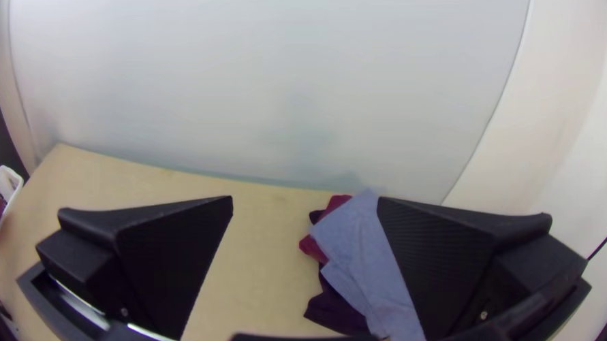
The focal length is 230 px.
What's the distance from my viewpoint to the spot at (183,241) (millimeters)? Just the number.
68
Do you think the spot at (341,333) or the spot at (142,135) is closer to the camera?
spot at (341,333)
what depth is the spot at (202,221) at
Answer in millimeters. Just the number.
81
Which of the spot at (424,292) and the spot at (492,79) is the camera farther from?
spot at (492,79)
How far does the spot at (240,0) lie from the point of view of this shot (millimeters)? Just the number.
342
